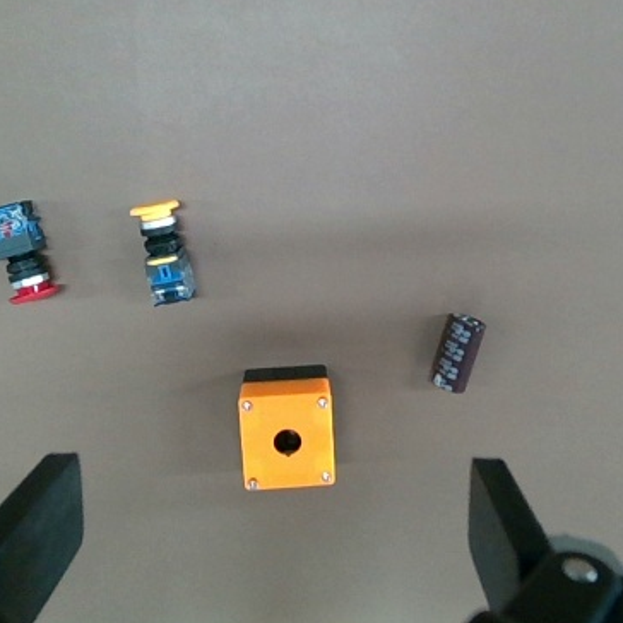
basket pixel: no basket in this image
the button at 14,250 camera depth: 51.7 centimetres
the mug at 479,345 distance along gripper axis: no mug visible
